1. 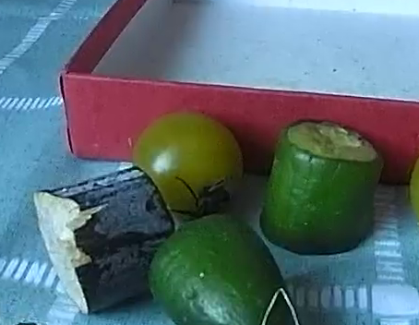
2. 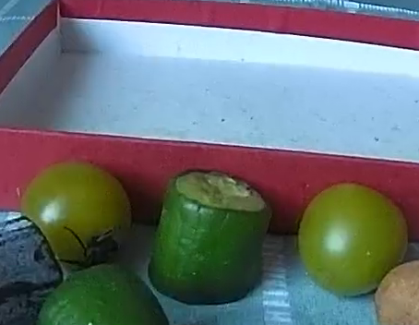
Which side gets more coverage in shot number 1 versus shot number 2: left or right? left
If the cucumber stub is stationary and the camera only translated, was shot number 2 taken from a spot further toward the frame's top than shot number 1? yes
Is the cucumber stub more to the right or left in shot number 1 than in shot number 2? right
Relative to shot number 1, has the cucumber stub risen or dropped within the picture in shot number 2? dropped
